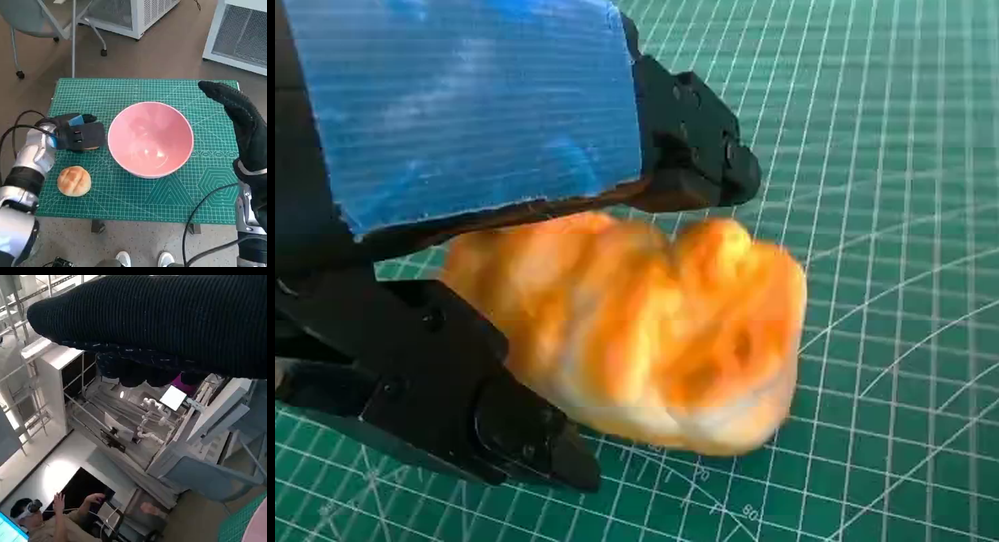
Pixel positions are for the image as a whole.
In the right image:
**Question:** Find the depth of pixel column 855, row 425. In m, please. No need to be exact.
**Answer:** 0.14 m

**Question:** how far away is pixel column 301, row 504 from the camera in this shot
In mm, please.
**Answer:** 163 mm

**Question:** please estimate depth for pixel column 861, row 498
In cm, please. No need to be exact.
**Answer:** 13 cm

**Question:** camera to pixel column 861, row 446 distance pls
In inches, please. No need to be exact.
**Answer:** 5 in

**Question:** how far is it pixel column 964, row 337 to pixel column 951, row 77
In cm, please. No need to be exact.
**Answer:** 12 cm

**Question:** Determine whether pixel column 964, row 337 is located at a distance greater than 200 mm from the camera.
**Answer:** No

